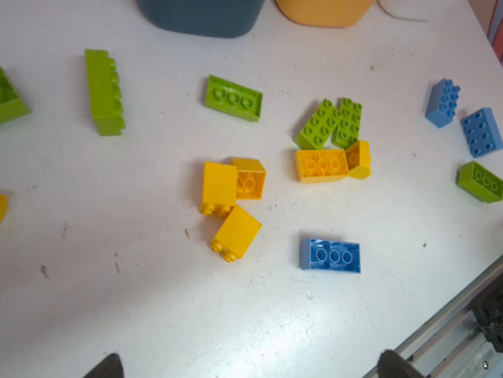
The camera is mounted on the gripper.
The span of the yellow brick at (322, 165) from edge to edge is 0.040 m.
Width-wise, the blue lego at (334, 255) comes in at 0.031 m.
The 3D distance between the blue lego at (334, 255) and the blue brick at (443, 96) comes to 0.306 m.
